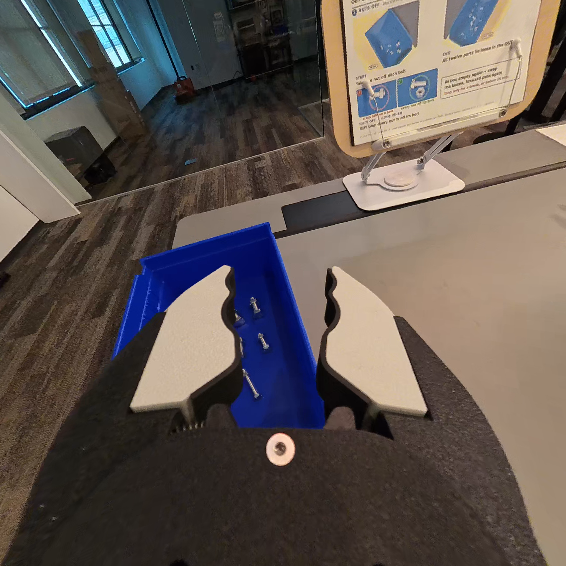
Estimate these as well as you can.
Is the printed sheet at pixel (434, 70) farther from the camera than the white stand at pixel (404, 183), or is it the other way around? That would be the white stand.
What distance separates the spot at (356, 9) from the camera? About 32.4 centimetres.
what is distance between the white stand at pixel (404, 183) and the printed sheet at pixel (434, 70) 20.0 centimetres or so.
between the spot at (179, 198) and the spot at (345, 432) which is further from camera The spot at (179, 198) is farther.
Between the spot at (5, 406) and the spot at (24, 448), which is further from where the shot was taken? The spot at (5, 406) is further.
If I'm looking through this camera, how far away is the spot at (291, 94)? The camera is 399.2 centimetres from the spot at (291, 94).
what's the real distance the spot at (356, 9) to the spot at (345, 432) Just about 49.5 centimetres.
